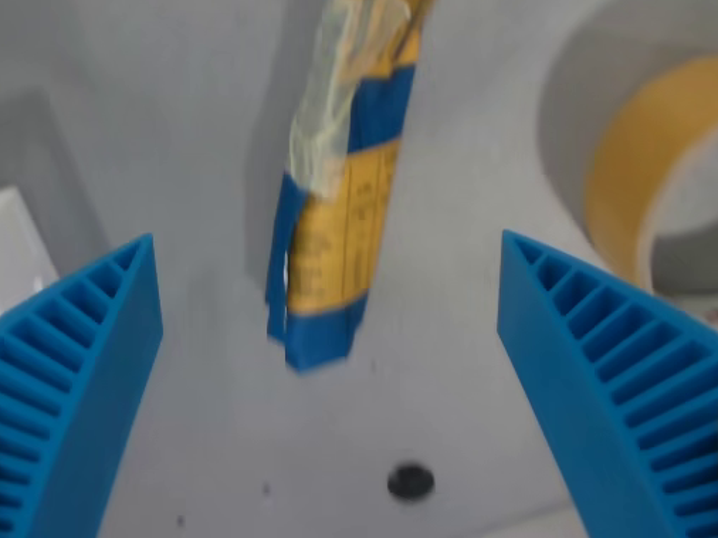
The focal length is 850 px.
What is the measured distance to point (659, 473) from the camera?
0.328 ft

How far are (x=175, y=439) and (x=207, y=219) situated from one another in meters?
0.089

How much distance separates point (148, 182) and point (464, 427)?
5.75 inches

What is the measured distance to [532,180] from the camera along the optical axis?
28.6 cm

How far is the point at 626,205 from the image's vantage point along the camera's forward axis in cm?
25.5

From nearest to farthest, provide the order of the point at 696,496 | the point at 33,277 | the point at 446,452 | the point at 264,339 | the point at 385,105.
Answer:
the point at 696,496 → the point at 385,105 → the point at 33,277 → the point at 264,339 → the point at 446,452

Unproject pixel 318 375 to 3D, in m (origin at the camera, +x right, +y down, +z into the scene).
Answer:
(-0.015, 0.039, 0.312)

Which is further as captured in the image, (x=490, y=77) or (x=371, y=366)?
(x=371, y=366)

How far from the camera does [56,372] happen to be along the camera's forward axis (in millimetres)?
110

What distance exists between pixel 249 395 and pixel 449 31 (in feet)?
0.480

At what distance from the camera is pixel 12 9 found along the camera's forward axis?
258 mm

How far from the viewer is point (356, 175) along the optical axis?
0.252 m

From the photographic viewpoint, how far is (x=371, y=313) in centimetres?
30.3

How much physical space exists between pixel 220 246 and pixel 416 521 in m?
0.136

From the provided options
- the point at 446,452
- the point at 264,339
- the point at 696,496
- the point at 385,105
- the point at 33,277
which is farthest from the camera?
the point at 446,452

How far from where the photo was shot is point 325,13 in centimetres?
23.6

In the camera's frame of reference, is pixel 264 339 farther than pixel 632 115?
Yes

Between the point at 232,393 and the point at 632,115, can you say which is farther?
the point at 232,393

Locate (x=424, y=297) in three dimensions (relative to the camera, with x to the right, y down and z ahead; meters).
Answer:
(0.023, 0.010, 0.301)

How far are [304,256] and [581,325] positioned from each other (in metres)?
0.138

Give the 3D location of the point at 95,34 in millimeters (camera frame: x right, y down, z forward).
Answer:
(-81, -72, 262)

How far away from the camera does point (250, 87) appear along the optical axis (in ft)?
0.885

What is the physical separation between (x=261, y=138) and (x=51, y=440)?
187 millimetres
